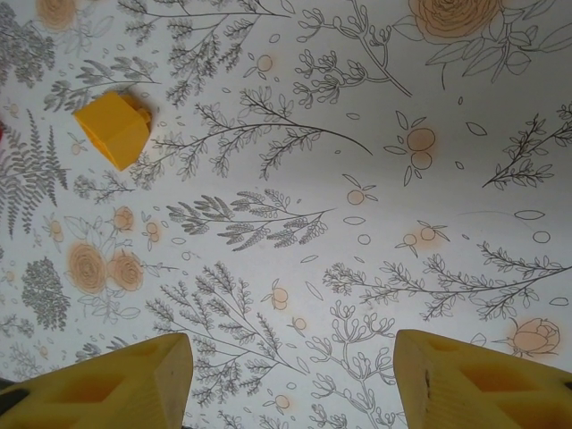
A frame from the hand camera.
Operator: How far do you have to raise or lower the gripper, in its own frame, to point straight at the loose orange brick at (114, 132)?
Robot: Up by 2.8cm
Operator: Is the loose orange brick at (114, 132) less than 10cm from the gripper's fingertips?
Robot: Nope
